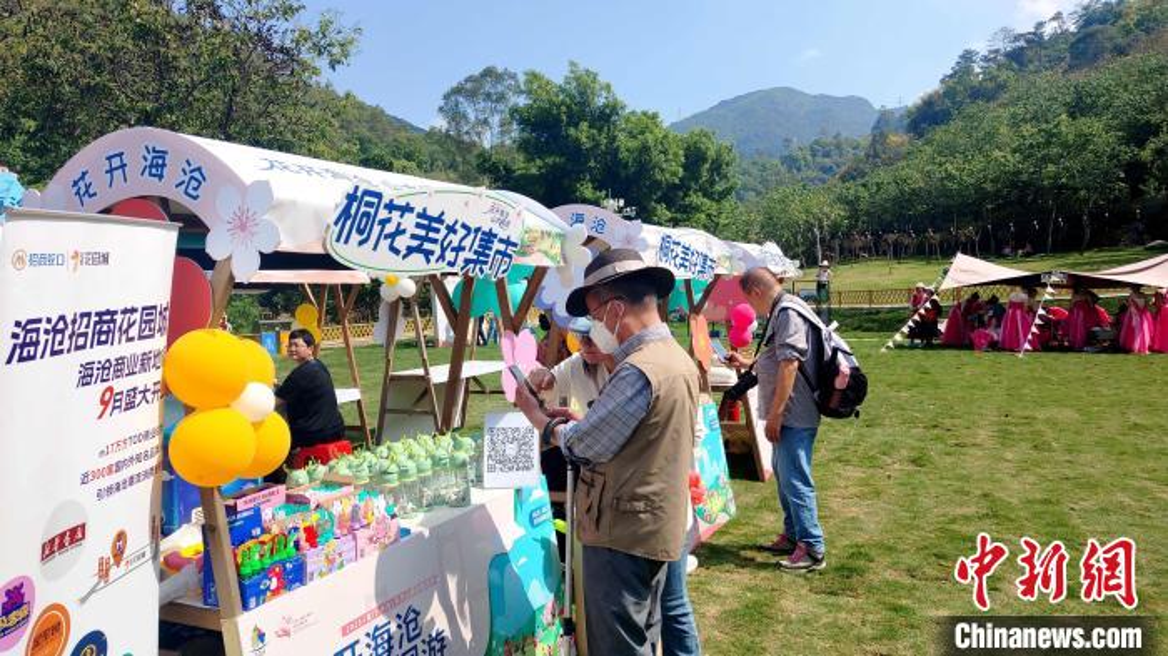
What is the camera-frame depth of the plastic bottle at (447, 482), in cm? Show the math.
Edge pixels: (450, 455), (445, 504)
Real span across the view ≈ 22.0 cm
Span in pixels = √((450 − 445)² + (504 − 455)²) = 49 px
Focal length ≈ 730 px
Distance = focal length × real span / span in pixels = 730 × 22.0 / 49 = 327.8 cm
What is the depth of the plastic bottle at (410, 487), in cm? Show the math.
Edge pixels: (411, 453), (406, 514)
Real span across the view ≈ 25.9 cm
Span in pixels = √((411 − 406)² + (514 − 453)²) = 61 px
Distance = focal length × real span / span in pixels = 730 × 25.9 / 61 = 310.0 cm
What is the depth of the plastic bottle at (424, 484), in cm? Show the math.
Edge pixels: (417, 457), (425, 508)
Real span across the view ≈ 22.3 cm
Span in pixels = √((425 − 417)² + (508 − 457)²) = 52 px
Distance = focal length × real span / span in pixels = 730 × 22.3 / 52 = 313.1 cm
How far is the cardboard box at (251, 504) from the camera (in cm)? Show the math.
Edge pixels: (224, 508), (286, 494)
Real span across the view ≈ 21.4 cm
Span in pixels = √((286 − 224)² + (508 − 494)²) = 64 px
Distance = focal length × real span / span in pixels = 730 × 21.4 / 64 = 244.1 cm
